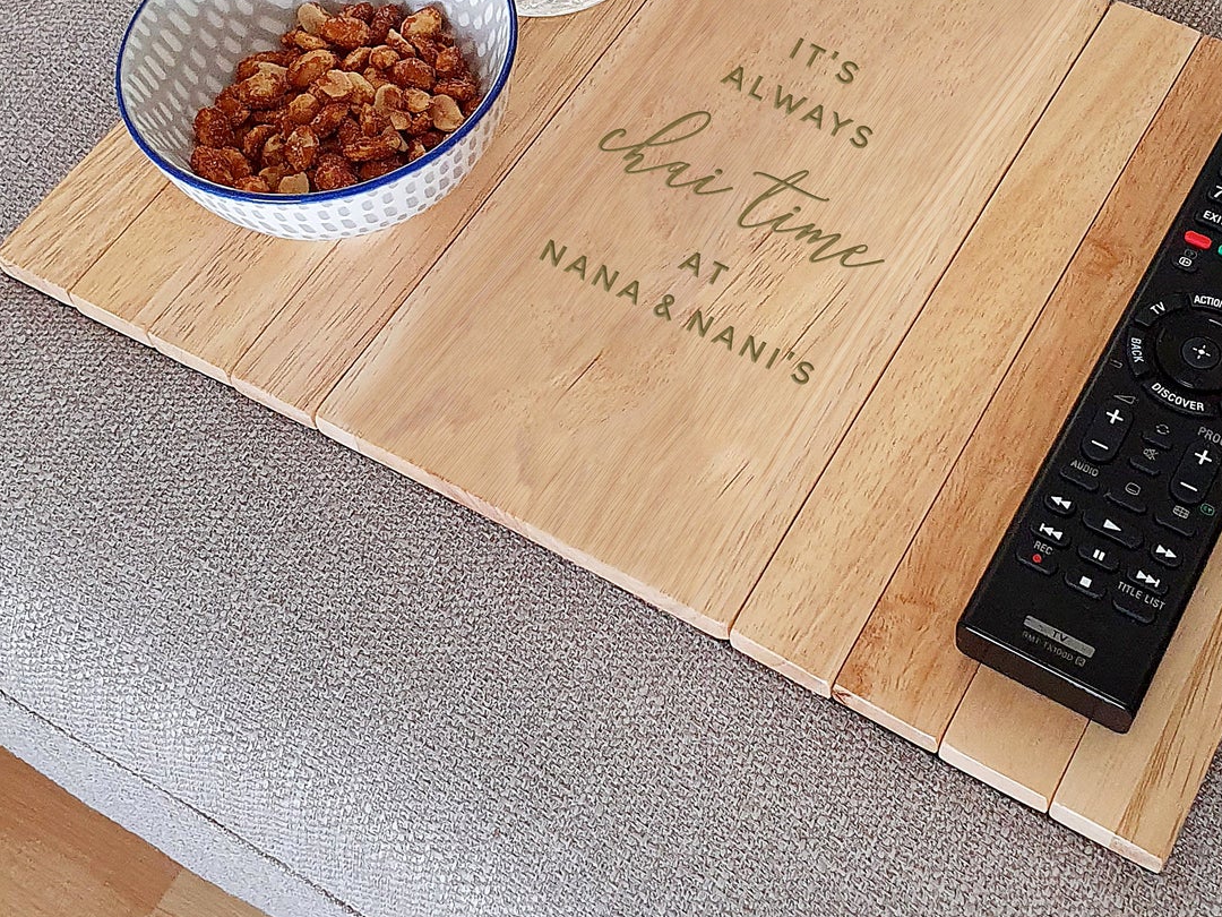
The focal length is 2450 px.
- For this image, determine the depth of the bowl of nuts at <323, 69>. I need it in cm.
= 69.8
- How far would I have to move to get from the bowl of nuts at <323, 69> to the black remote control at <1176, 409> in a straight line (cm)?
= 25.7
